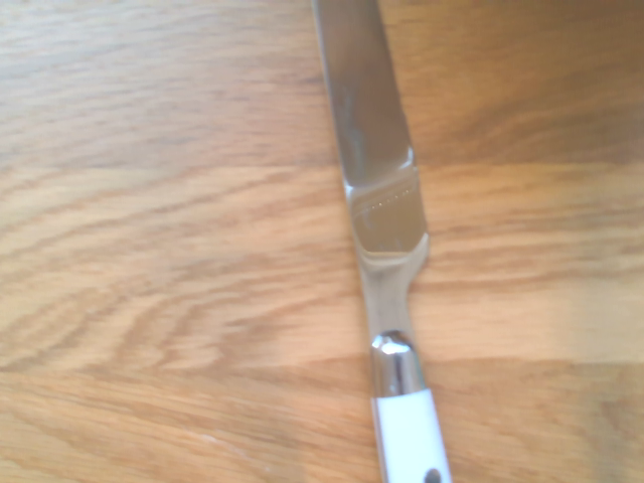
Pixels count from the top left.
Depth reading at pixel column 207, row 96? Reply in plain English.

154 millimeters from the camera.

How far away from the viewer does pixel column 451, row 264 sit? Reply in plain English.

About 150 millimeters.

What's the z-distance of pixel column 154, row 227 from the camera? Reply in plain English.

It's about 150 millimeters away.

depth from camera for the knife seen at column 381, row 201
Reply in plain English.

Roughly 152 millimeters from the viewpoint.

